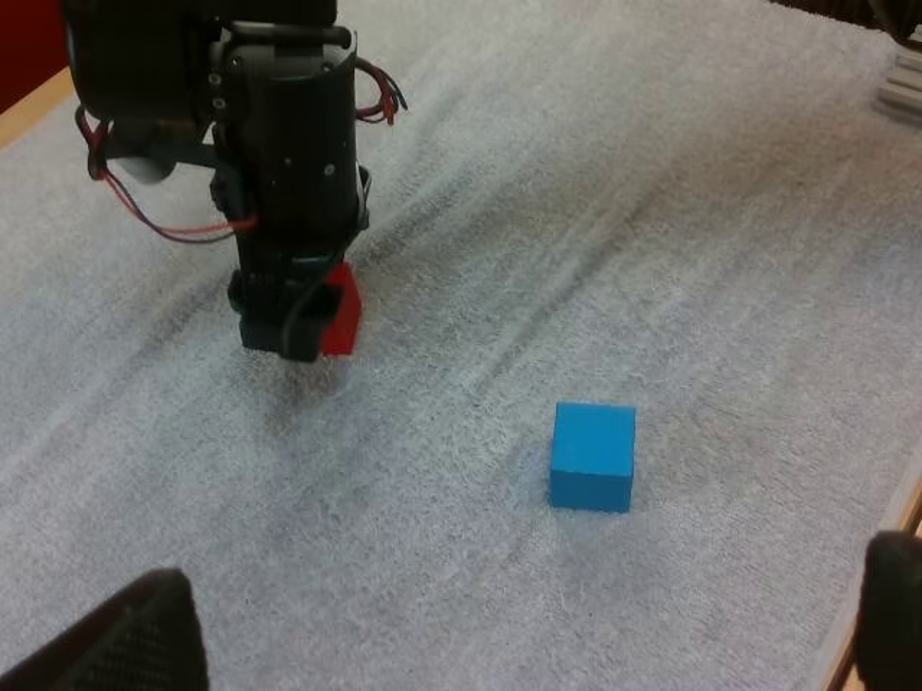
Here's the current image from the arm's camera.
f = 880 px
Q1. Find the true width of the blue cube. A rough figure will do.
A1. 4 centimetres.

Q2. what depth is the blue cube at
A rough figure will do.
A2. 42 centimetres.

